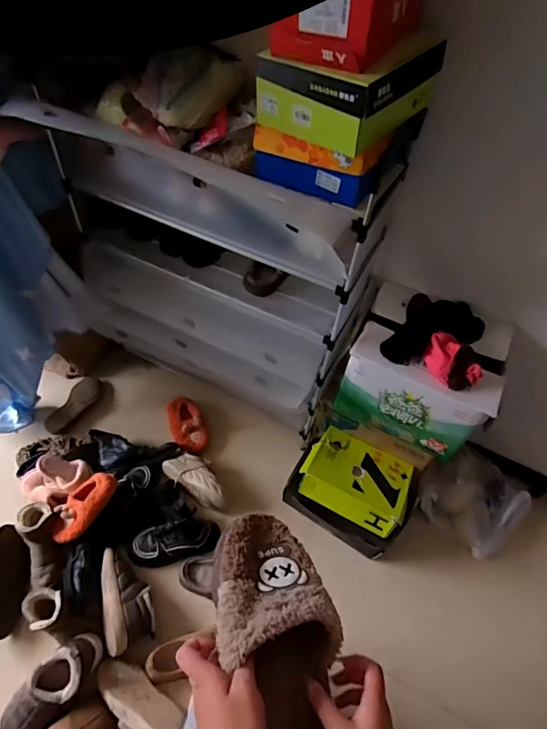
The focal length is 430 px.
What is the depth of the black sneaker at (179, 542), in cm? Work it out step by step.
Edges: (128, 556), (219, 528)
Physical span across the view ≈ 29.5 cm
Apparent span = √((219 - 128)² + (556 - 528)²) = 95 px
Depth = focal length × physical span / apparent span = 430 × 29.5 / 95 = 133.5 cm
